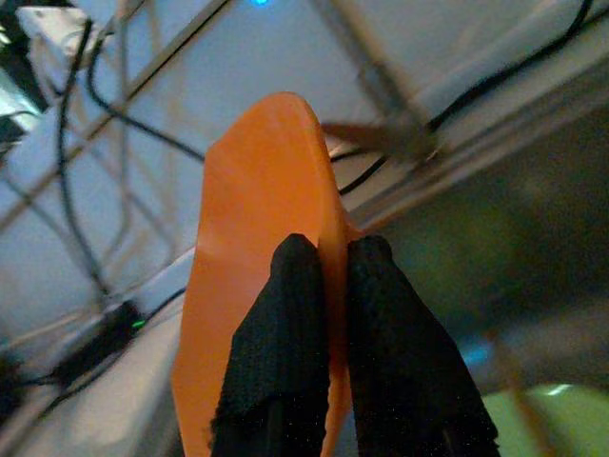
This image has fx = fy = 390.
Question: Could you estimate how far the spot at pixel (18, 212) is from the camera, in inches? No need to be exact.
Answer: 18

Question: Could you estimate how far the spot at pixel (374, 63) is from the camera, in inches? No need to be exact.
Answer: 12

Question: Could you estimate how far the spot at pixel (166, 34) is from the camera, in inches? No need to be exact.
Answer: 13

Question: Could you estimate how far the spot at pixel (542, 415) is from the camera, in inches? No need to be exact.
Answer: 11

